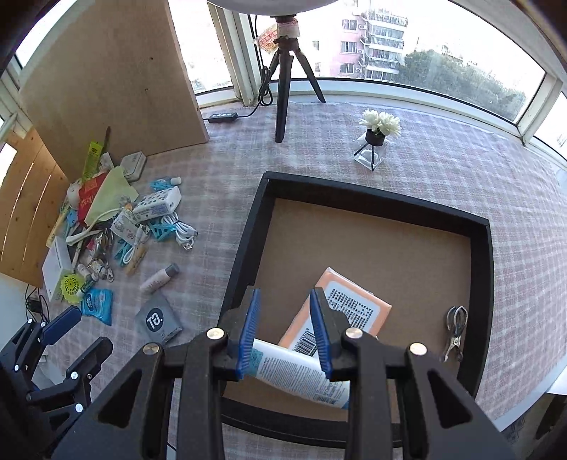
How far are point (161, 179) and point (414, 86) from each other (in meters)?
0.603

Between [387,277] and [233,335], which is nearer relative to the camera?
[233,335]

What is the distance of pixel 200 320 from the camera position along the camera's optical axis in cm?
26.6

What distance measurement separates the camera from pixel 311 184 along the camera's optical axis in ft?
0.885

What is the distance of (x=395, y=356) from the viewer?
0.065 m

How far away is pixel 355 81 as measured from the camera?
0.392m

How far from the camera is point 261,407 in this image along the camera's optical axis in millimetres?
215

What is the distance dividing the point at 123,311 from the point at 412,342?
0.443 m

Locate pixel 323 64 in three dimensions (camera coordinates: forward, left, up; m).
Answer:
(0.365, -0.087, 0.378)

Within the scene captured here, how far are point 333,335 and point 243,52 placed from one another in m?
0.465

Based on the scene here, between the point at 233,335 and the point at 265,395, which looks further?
the point at 265,395

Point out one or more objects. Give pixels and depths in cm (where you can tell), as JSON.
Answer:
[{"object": "metal clip", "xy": [455, 331], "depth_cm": 19.9}, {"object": "orange packet", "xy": [354, 311], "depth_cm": 20.2}, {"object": "ring-light tripod", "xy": [283, 88]}, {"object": "small pink tube", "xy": [160, 277], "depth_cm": 27.7}, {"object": "grey sachet", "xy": [157, 320], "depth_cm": 26.4}, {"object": "blue cap", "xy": [346, 404]}]

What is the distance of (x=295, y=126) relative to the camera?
37.5 centimetres

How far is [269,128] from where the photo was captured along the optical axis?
378 millimetres

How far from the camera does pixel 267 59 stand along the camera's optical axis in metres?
0.351

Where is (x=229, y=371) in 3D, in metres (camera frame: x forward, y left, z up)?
(0.062, 0.019, -0.047)

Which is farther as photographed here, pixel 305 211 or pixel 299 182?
pixel 305 211

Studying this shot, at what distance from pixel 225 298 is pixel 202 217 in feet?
0.490
